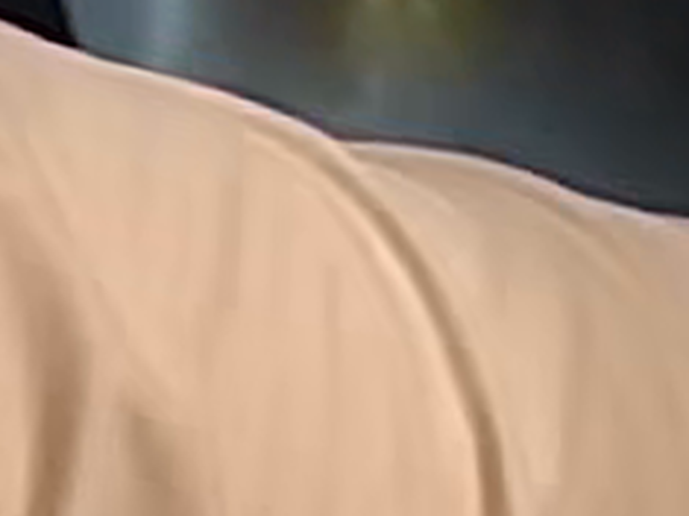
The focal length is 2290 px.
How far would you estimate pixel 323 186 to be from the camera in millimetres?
277

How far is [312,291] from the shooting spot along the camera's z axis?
264mm

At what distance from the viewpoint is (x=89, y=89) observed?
0.269 m

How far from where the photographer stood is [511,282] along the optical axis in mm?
290

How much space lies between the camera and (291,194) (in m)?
0.271

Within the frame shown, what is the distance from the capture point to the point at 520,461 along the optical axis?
0.272 m

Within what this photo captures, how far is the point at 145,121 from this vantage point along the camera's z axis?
26.8 centimetres

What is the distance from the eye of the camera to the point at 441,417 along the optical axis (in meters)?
0.269
